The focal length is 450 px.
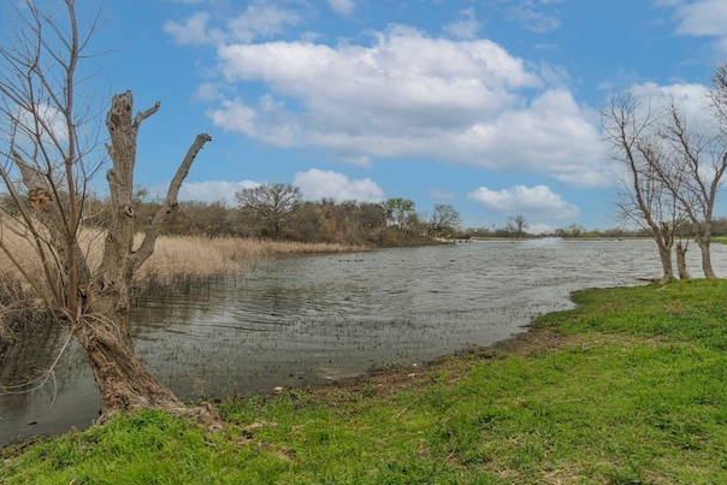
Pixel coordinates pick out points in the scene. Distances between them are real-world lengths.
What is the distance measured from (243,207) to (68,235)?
6301 centimetres

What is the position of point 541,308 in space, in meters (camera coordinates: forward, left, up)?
(16.81, -6.64, -2.48)

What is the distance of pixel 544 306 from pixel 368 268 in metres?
19.1

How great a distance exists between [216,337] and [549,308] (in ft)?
38.7

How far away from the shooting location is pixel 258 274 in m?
27.9

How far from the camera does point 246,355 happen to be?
34.6 ft

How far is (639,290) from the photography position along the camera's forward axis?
703 inches

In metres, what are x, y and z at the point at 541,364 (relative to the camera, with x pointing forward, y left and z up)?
(8.29, -3.27, -2.24)

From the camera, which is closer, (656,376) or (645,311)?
(656,376)

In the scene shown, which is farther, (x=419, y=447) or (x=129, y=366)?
(x=129, y=366)

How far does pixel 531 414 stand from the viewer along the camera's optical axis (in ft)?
17.5

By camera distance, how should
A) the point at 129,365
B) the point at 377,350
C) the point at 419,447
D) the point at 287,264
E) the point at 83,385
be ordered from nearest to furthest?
the point at 419,447 → the point at 129,365 → the point at 83,385 → the point at 377,350 → the point at 287,264

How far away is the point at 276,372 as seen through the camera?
9302 millimetres

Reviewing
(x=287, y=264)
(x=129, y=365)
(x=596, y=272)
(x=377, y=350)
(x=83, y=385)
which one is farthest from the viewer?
(x=287, y=264)

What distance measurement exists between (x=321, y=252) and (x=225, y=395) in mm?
51700

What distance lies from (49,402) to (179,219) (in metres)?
50.3

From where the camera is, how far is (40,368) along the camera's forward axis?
30.7ft

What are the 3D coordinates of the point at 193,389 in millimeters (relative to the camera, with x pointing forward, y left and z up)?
(8325, 3153, -2720)

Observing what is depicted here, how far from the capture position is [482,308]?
56.0 ft

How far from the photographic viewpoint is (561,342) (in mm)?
10455

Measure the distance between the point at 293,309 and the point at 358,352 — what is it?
631 cm

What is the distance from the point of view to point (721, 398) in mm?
5415

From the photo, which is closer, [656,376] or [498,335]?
[656,376]
